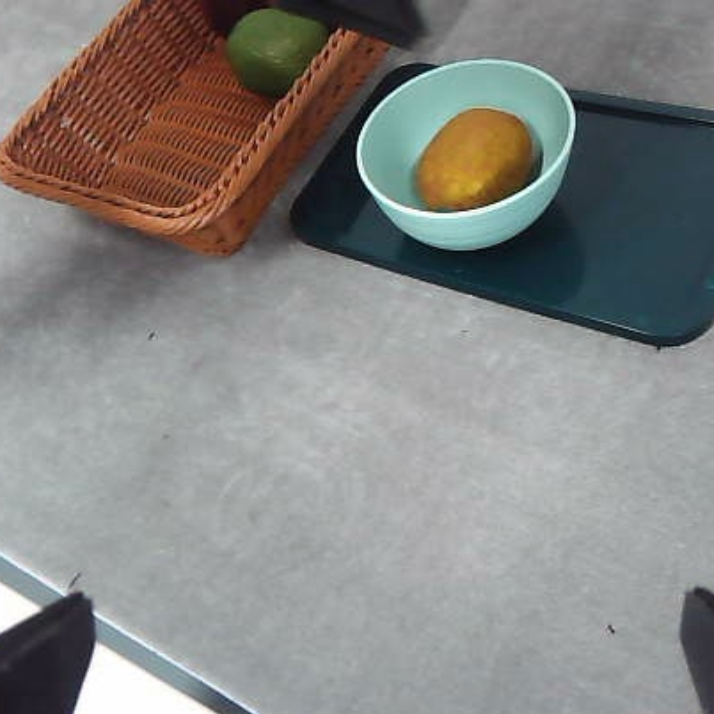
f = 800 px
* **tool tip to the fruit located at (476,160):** 36.6 cm.
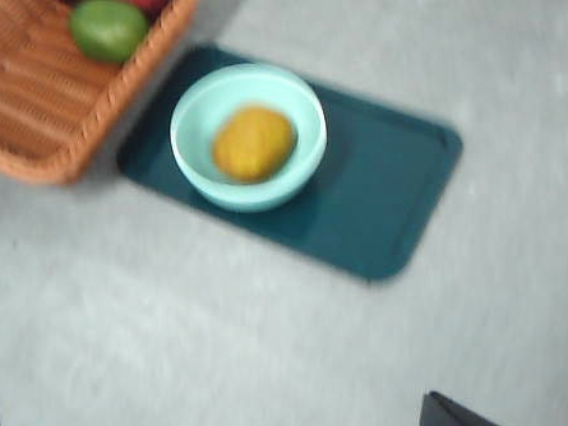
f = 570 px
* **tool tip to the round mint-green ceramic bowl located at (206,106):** 38.9 cm.
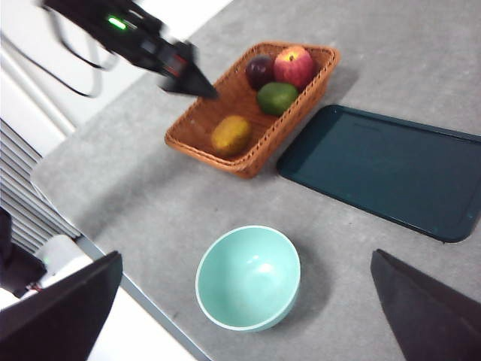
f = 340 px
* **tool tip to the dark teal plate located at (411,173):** 38.7 cm.
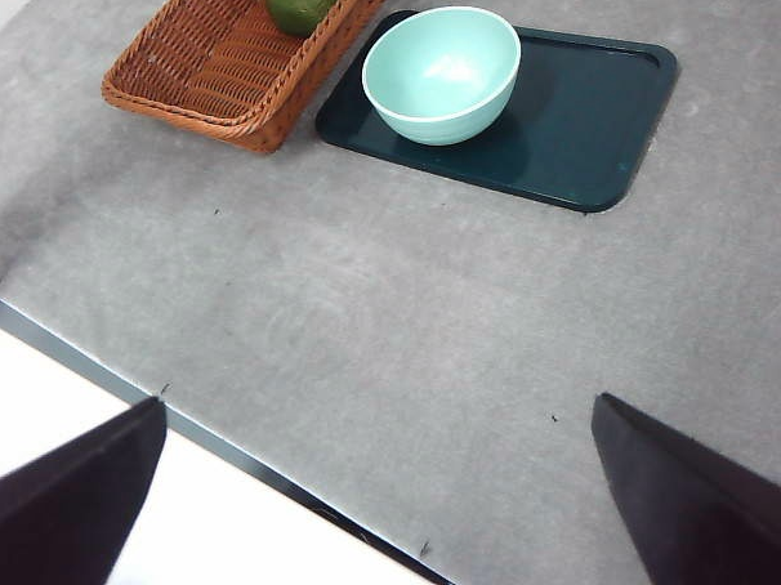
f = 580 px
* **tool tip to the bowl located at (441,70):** 42.0 cm.
